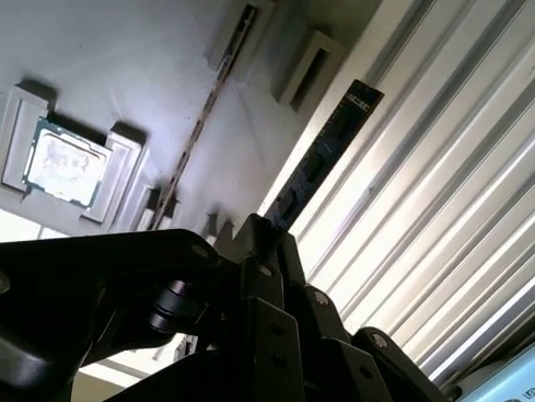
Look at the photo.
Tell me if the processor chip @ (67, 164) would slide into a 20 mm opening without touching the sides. no
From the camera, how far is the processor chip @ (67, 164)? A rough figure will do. 218 mm
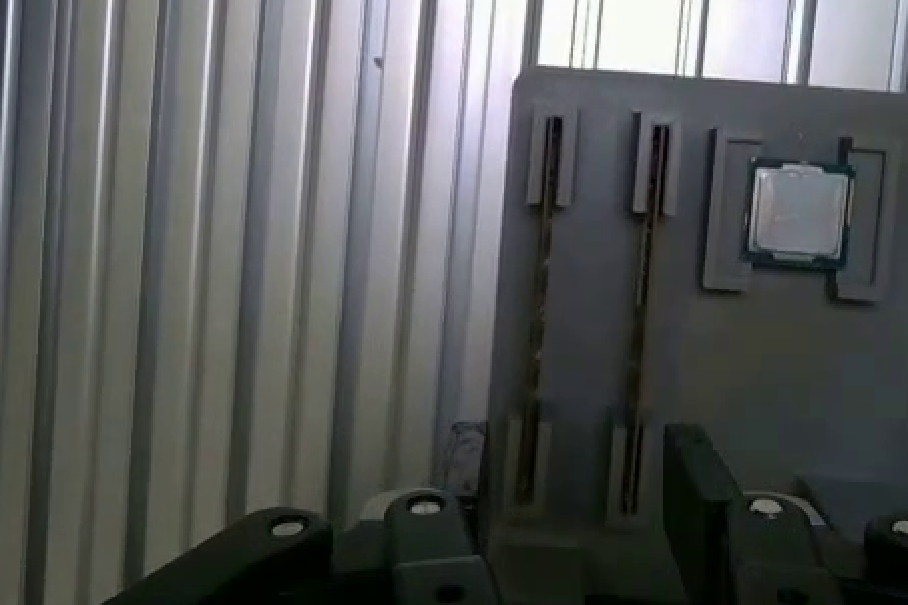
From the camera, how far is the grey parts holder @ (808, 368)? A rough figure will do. 288 mm
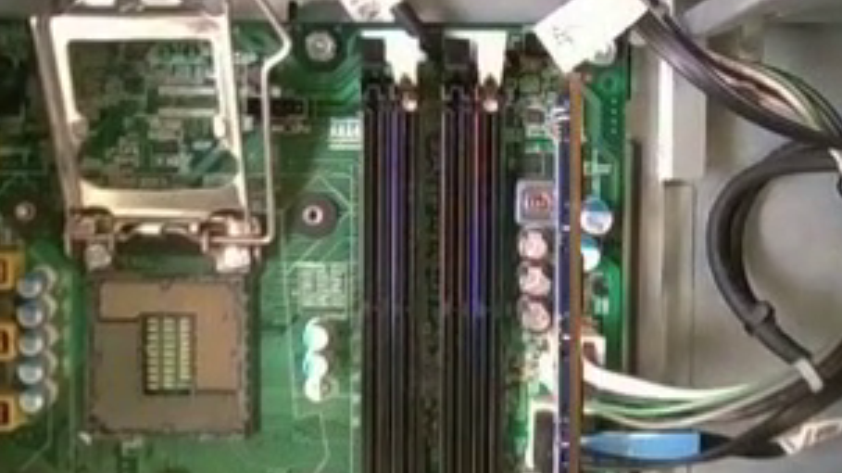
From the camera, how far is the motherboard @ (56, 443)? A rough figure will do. 288 mm
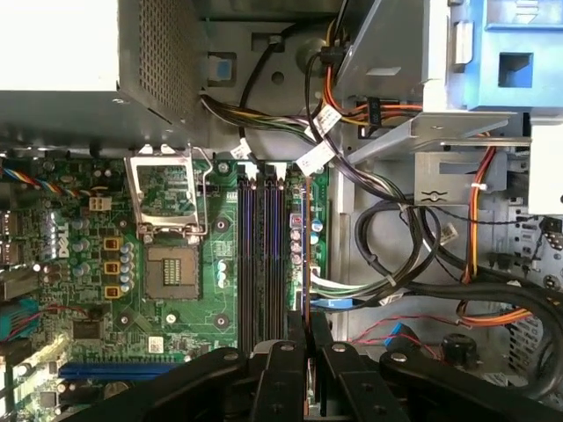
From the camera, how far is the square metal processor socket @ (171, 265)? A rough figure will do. 266 mm
